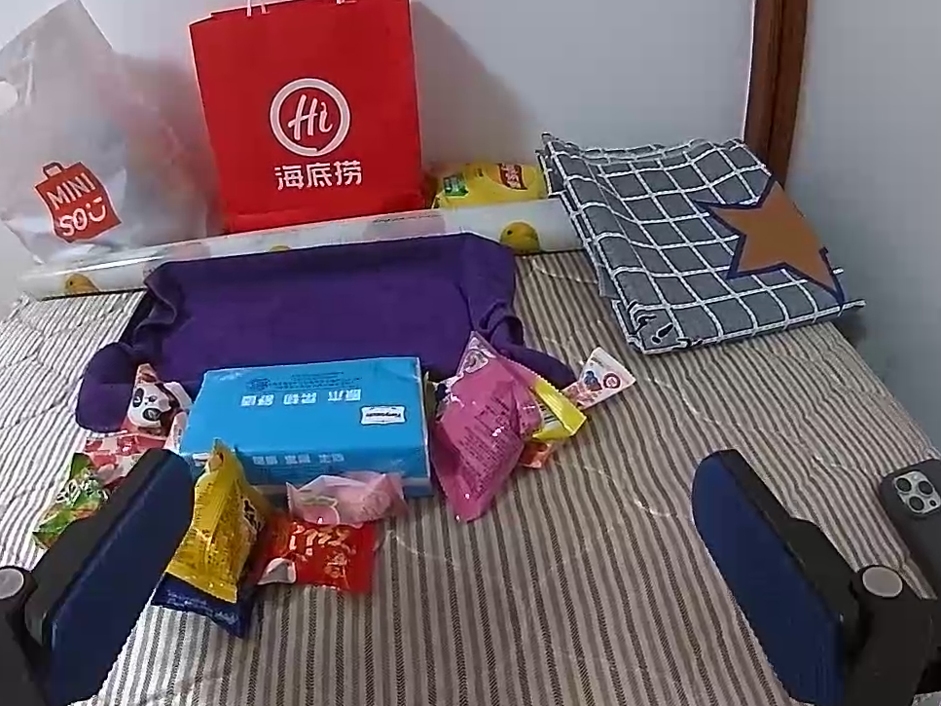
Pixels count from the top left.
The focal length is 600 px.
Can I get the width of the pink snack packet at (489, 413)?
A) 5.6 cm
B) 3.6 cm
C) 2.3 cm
A

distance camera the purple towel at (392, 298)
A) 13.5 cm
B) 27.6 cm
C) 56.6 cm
C

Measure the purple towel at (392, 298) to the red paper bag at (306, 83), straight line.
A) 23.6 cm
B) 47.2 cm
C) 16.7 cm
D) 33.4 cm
A

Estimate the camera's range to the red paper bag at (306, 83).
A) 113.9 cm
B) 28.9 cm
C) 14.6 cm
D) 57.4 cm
D

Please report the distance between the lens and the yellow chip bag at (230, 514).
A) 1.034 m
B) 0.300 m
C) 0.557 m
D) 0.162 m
B

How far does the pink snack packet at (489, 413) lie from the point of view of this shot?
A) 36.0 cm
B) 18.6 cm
A

